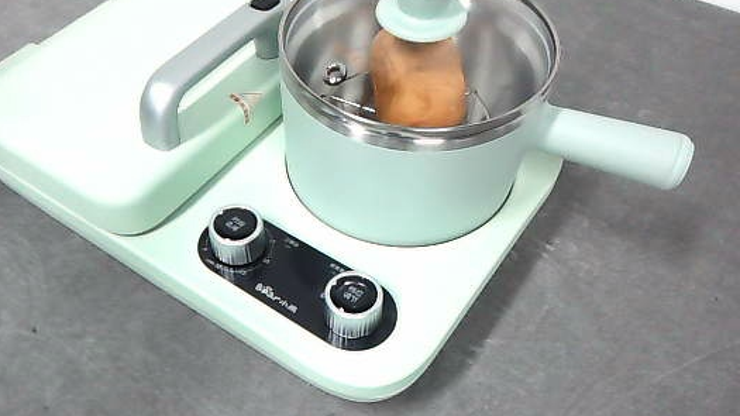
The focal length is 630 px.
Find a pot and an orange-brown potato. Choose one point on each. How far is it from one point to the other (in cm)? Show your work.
Pot: at (391, 184), depth ≈ 34.8 cm
Orange-brown potato: at (419, 76), depth ≈ 35.6 cm
Offset in the image plane ≈ 6.3 cm
Depth offset = 35.6 - 34.8 = 0.8 cm
Straight-line distance = √(offset in the image plane² + depth offset²) = √(6.3² + 0.8²) = 6.4 cm
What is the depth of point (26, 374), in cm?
40.6
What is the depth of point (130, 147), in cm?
39.3
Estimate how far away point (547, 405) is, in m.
0.390
